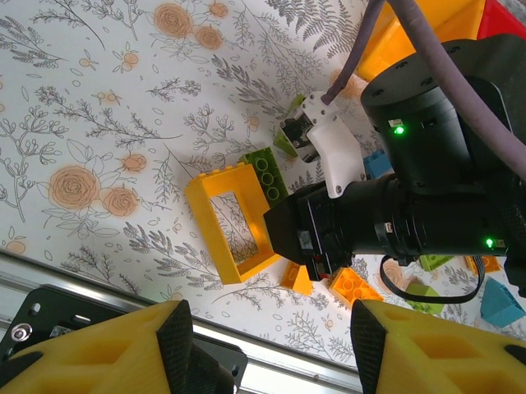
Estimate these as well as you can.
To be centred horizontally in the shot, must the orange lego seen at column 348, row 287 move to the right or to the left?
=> left
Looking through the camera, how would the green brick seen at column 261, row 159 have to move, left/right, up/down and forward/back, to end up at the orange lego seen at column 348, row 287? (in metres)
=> right: 0.094 m, down: 0.138 m, forward: 0.020 m
